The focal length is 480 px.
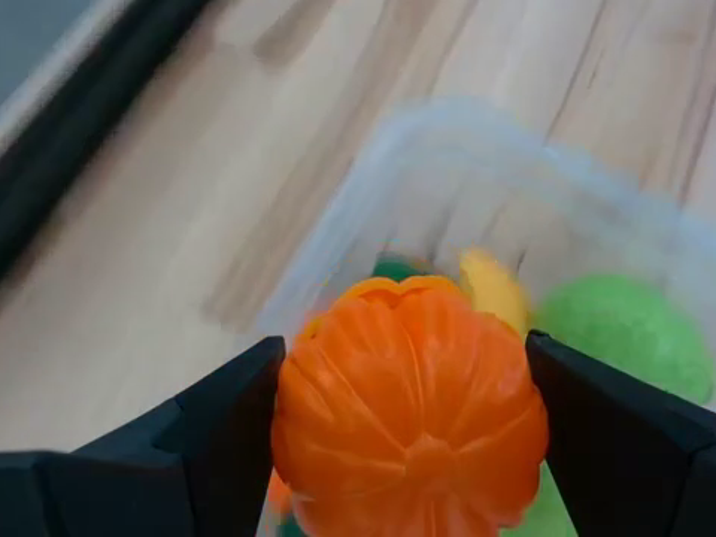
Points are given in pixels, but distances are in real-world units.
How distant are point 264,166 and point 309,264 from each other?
0.049 meters

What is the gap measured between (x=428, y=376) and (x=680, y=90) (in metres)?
0.254

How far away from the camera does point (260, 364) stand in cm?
8.9

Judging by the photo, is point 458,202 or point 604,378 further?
point 458,202

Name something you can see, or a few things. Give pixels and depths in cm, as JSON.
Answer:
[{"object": "ribbed orange toy fruit", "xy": [413, 410], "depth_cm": 7.5}]

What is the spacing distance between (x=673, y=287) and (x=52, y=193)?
26.6 centimetres

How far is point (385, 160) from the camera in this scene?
21.8 cm

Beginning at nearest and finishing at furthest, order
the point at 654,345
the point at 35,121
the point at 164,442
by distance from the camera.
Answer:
the point at 164,442 < the point at 654,345 < the point at 35,121

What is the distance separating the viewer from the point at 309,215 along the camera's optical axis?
0.675 ft

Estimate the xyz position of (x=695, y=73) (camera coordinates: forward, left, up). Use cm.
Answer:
(25.1, -17.6, 10.1)

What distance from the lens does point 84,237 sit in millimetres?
193

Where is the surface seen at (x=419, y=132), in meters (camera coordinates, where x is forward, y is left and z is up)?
(0.224, -0.029, 0.063)

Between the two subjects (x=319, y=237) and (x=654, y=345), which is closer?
(x=654, y=345)

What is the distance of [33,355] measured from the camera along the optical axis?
0.177 meters

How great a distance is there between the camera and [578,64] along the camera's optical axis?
0.245m

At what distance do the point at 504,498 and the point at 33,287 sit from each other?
0.611 feet

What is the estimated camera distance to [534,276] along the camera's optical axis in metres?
0.208

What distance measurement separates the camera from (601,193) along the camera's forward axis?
22.4 centimetres
